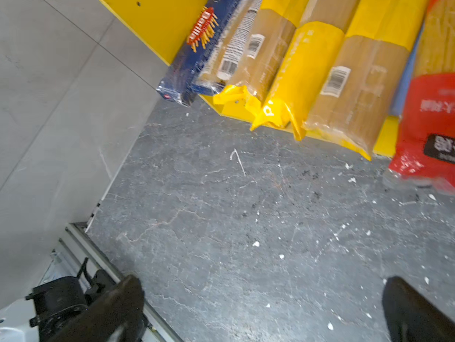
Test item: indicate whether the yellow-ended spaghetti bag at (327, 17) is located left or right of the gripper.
right
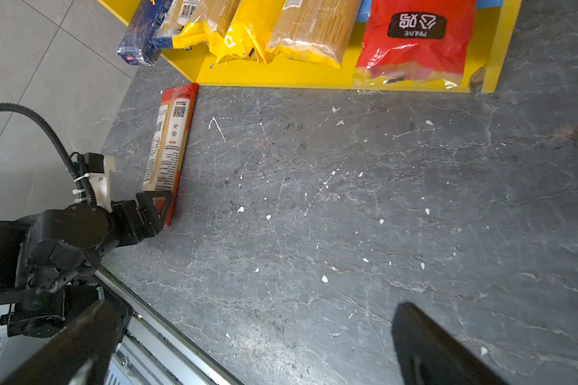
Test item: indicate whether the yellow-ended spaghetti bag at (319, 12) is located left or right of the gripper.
right
